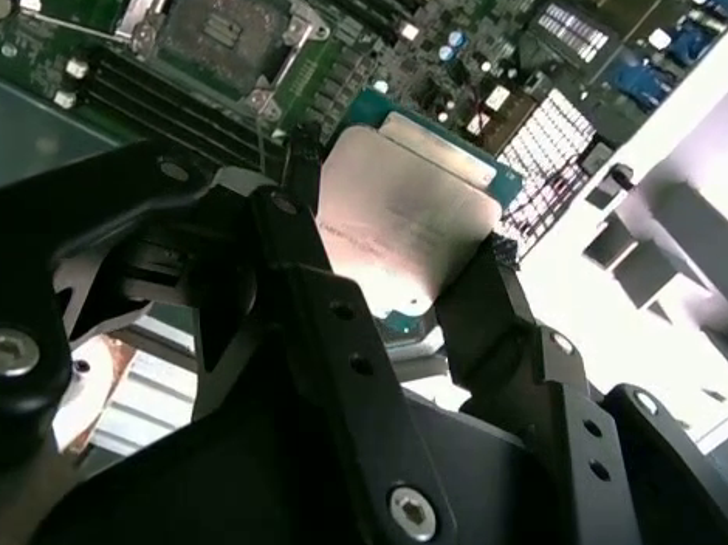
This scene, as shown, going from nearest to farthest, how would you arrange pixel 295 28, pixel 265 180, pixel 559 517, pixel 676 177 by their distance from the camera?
pixel 559 517 → pixel 265 180 → pixel 295 28 → pixel 676 177

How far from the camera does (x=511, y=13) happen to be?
1.109ft

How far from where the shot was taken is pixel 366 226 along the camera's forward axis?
14.5 centimetres

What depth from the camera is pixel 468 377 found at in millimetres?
134

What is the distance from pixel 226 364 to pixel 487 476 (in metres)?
0.041

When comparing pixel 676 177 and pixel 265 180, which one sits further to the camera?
pixel 676 177

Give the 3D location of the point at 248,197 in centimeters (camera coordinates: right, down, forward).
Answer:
(-2.1, -1.4, 11.0)

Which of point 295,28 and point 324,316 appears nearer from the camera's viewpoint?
point 324,316

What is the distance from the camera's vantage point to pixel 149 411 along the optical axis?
0.528m

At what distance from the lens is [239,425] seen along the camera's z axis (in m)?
0.072

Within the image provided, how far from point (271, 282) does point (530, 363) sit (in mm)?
51

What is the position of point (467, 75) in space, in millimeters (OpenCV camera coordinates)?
(59, -113, 351)

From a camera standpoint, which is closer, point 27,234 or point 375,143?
point 27,234

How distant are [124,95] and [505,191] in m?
0.286

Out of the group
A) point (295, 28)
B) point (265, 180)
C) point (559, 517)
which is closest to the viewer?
point (559, 517)

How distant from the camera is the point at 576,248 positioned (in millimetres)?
246

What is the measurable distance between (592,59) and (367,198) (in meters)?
0.167

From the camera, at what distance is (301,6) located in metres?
0.331

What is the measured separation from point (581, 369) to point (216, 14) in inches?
11.62

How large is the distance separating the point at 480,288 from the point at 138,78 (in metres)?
0.284

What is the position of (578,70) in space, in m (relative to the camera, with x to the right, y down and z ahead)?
(0.093, -0.088, 0.267)

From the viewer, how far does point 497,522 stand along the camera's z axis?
0.246ft

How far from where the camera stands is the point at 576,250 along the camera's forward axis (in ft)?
0.808
